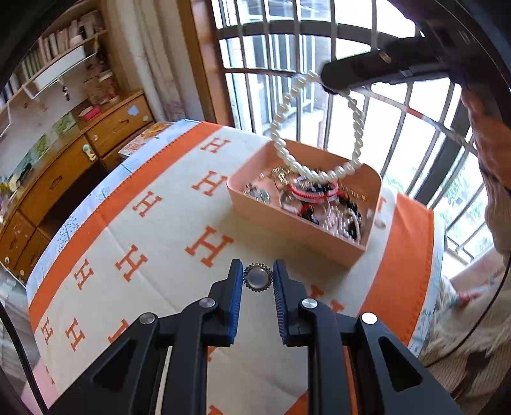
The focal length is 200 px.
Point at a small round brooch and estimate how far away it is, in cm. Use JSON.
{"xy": [258, 277], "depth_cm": 11.4}
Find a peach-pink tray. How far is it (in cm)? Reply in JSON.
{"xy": [287, 220], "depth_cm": 20.5}
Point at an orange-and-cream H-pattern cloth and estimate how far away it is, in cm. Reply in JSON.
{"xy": [153, 223], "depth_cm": 26.9}
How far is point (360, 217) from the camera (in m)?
0.221
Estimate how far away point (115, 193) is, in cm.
32.4
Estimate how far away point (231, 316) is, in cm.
7.2
